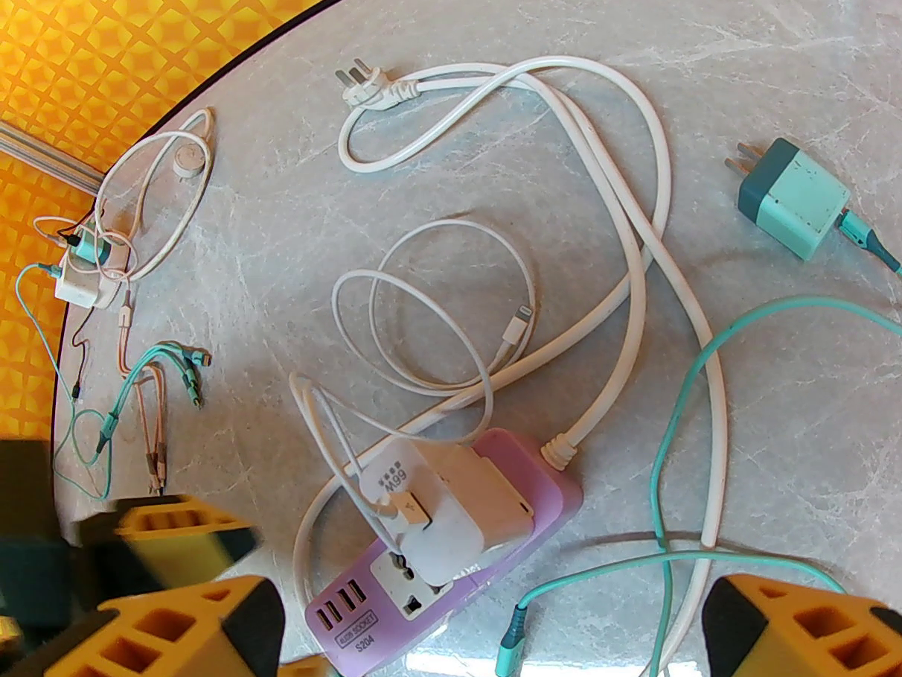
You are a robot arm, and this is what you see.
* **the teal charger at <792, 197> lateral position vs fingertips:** right by 132 millimeters
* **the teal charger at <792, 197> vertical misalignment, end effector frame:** up by 62 millimeters
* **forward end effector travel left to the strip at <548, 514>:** 83 millimeters
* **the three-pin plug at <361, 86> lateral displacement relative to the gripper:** left by 86 millimeters
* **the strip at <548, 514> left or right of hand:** right
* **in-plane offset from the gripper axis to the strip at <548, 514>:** right by 24 millimeters, then down by 61 millimeters
